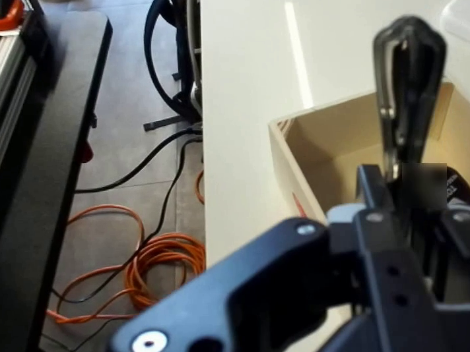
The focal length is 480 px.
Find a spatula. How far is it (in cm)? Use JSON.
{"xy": [414, 89], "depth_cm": 14.3}
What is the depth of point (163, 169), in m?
1.449
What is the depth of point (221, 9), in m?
0.494
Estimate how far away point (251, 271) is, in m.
0.103
